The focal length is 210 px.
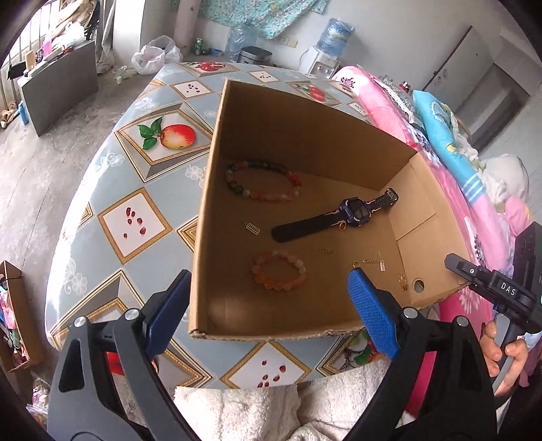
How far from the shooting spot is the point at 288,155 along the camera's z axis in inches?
10.58

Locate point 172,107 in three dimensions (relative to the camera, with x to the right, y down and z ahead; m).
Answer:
(-0.167, -0.182, 0.286)

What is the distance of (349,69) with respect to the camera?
0.735 meters

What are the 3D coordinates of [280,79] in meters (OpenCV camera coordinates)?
(0.023, -0.357, 0.464)

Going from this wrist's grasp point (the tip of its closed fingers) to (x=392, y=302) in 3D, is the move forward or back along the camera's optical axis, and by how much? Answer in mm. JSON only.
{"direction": "back", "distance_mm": 54}

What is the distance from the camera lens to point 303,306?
0.202 m

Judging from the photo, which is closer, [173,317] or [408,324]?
[408,324]

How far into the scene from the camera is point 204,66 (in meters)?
0.390

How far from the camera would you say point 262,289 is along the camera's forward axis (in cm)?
19.8

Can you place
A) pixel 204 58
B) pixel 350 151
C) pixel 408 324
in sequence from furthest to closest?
pixel 204 58, pixel 350 151, pixel 408 324

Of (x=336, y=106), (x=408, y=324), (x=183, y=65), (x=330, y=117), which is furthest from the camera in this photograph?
(x=336, y=106)

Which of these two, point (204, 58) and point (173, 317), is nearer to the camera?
point (173, 317)

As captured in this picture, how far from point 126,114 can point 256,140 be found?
0.784ft

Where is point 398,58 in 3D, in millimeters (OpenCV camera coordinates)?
(1360, -1691, 1445)

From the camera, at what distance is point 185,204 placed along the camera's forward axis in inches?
8.68

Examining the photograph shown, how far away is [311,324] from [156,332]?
170mm

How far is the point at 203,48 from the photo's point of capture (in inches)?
56.71

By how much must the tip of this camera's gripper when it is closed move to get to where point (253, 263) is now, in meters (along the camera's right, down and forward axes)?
(-0.019, 0.014, 0.078)

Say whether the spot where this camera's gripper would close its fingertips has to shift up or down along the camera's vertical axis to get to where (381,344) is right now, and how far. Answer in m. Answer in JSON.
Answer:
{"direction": "down", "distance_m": 0.018}

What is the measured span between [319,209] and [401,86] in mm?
1381

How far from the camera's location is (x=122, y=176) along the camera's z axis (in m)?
0.203

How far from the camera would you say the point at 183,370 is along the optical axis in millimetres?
138

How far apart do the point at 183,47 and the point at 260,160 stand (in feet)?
6.221

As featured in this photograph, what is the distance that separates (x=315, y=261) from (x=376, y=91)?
29.05 inches

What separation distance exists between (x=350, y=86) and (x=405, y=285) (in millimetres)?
798

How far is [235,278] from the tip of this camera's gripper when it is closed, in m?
0.078

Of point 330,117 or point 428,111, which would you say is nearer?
point 330,117
